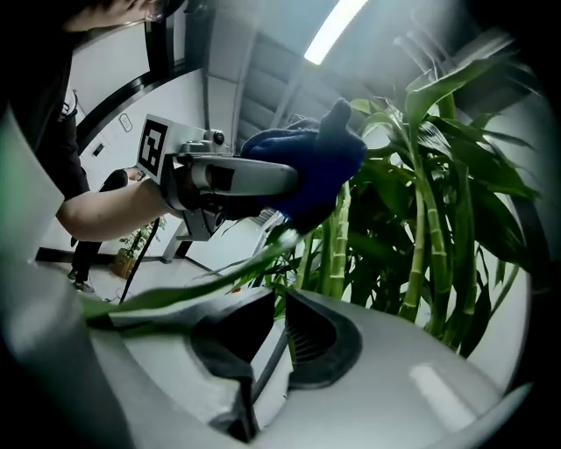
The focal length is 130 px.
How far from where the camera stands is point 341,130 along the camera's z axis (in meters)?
0.096

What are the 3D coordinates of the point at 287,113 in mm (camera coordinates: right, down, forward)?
(108, -1708, 1688)

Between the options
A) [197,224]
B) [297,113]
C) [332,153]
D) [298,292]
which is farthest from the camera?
[297,113]

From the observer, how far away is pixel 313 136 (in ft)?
0.359

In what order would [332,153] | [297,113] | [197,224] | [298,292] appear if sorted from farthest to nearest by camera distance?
1. [297,113]
2. [197,224]
3. [332,153]
4. [298,292]

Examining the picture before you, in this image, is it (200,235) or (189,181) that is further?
(200,235)

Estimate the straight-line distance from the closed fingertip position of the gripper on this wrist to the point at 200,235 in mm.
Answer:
115

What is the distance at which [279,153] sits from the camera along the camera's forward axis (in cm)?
11.7

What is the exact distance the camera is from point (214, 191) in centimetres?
12.4

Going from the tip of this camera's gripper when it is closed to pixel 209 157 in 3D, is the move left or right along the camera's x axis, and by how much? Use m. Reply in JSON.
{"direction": "left", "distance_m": 0.064}

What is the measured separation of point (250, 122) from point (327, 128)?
2690mm

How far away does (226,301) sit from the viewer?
0.202 feet

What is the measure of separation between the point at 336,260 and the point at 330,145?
11.8 centimetres

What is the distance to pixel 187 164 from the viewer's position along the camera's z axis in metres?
0.115

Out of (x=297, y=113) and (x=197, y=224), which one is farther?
(x=297, y=113)

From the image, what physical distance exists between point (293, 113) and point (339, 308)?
236.1cm

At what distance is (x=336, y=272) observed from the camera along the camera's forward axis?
0.134 metres

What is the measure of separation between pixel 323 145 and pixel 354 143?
0.030 m

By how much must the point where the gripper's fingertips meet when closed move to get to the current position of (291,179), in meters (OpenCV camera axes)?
(0.017, -0.095, 0.011)

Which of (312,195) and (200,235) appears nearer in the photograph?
(312,195)

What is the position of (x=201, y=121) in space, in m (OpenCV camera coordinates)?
(-1.562, -2.018, 1.969)

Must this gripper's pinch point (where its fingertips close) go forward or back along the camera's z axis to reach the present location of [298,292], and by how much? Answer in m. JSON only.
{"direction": "back", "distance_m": 0.029}

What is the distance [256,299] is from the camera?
68mm

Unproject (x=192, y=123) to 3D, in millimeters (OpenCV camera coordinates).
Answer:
(-1641, -1877, 1821)

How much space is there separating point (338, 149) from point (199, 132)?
168 millimetres

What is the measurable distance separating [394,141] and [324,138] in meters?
0.183

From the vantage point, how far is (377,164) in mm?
179
